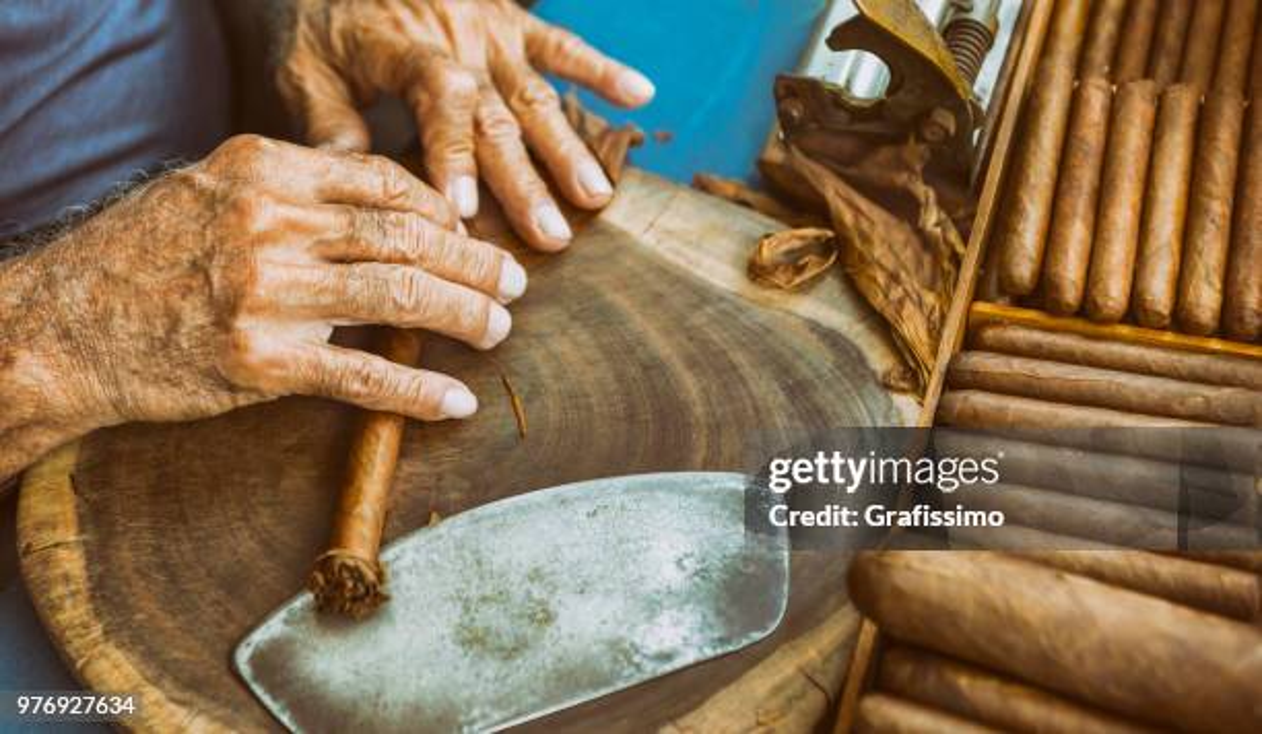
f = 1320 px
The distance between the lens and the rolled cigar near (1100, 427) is 51.5 centimeters.
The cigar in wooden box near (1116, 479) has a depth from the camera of 49.8 centimeters.
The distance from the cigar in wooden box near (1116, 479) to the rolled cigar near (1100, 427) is 2.6 centimeters.
